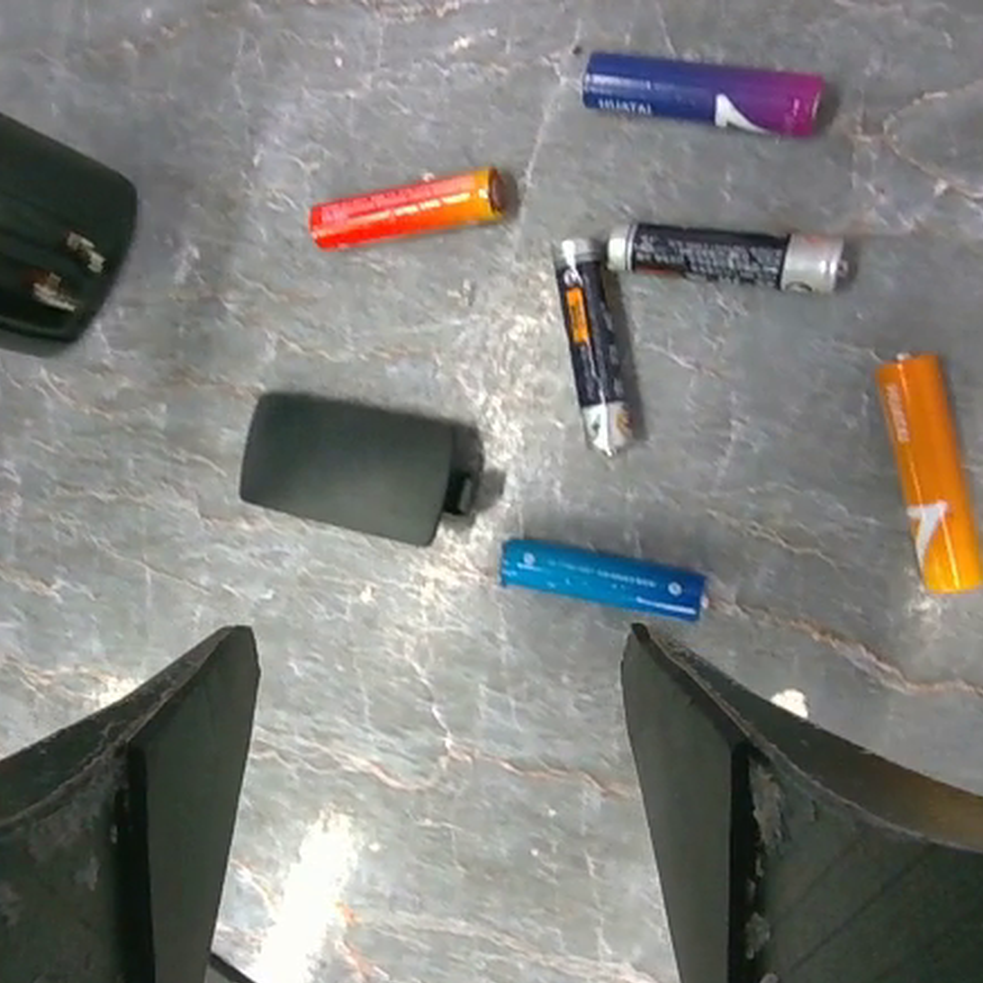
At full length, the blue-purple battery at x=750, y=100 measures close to 43 millimeters.
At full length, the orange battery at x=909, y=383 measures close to 43 millimeters.
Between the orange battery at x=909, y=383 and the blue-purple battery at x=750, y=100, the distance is 58 millimeters.
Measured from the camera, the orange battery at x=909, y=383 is 154 millimeters away.
